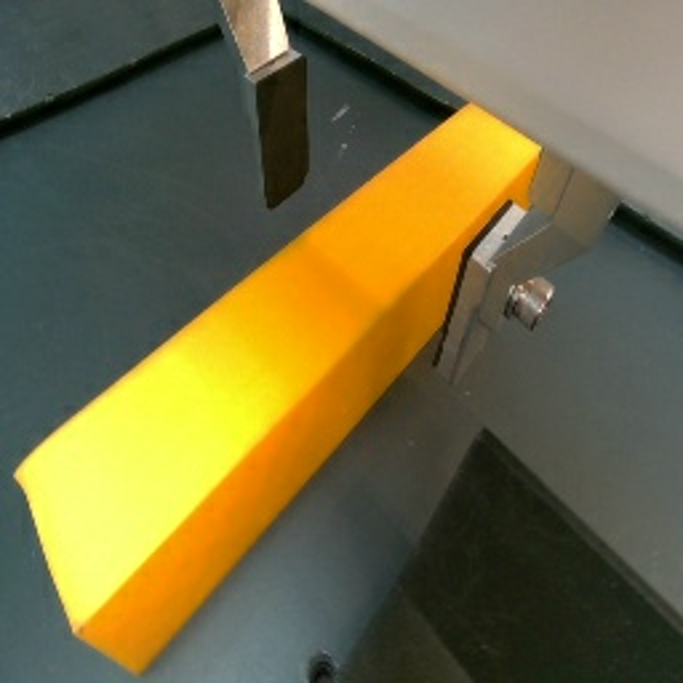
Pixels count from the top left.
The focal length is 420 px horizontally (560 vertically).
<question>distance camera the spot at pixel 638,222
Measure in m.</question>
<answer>Somewhere near 0.198 m.</answer>
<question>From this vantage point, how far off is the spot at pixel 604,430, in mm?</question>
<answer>147 mm or so.</answer>
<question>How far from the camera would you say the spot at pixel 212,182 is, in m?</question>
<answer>Looks like 0.216 m.</answer>
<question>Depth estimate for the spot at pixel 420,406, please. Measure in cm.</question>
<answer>Estimated at 15.1 cm.</answer>
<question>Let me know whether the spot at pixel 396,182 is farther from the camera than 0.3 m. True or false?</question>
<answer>false</answer>
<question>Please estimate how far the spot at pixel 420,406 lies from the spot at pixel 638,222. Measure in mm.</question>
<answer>It's about 138 mm.</answer>
